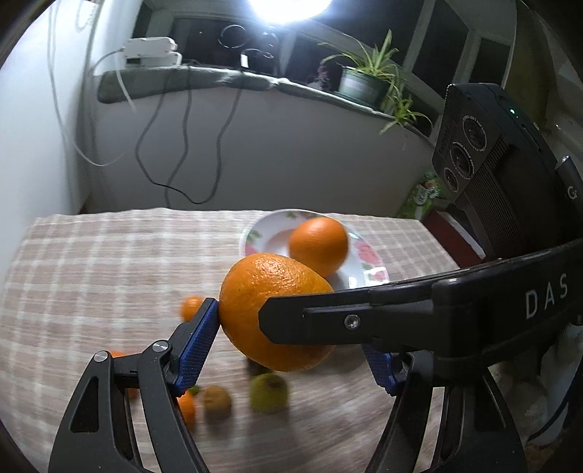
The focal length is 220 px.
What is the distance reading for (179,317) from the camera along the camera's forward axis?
7.28 inches

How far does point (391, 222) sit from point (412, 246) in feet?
0.243

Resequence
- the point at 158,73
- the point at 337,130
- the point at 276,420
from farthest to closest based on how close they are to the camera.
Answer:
the point at 337,130, the point at 158,73, the point at 276,420

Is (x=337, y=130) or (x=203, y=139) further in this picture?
(x=337, y=130)

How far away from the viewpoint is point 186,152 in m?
0.472

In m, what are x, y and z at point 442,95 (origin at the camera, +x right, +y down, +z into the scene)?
(1.361, -1.289, 1.295)

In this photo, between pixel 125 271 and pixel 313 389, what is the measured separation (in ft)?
0.730

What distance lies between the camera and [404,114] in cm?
45.9

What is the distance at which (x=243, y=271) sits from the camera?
0.106 metres

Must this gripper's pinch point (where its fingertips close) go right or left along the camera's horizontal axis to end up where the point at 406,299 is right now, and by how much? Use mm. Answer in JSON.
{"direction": "right", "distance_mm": 32}

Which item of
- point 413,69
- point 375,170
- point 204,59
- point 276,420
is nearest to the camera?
point 276,420

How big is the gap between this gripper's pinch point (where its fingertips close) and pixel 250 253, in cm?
11.1

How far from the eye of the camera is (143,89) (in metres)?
0.326

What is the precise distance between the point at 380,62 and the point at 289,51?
69.0cm

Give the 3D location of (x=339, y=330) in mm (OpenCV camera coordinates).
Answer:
(16, 28, 64)

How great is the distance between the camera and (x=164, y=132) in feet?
1.355

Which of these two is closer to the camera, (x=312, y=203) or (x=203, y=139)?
(x=203, y=139)

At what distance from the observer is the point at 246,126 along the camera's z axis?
490 millimetres

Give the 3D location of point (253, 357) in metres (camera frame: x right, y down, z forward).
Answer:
(-0.016, 0.056, 0.098)

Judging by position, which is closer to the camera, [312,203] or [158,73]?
[158,73]

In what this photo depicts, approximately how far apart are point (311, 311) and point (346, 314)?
0.013m

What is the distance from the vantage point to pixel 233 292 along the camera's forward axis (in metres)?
0.103

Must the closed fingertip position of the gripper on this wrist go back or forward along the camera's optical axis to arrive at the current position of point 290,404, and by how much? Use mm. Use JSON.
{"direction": "forward", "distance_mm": 20}

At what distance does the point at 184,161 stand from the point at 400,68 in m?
1.613

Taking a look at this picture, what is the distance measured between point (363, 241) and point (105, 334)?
1.071ft

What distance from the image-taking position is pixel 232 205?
0.649m

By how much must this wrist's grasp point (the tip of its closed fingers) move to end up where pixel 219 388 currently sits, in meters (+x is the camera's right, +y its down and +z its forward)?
(-0.050, 0.074, 0.005)
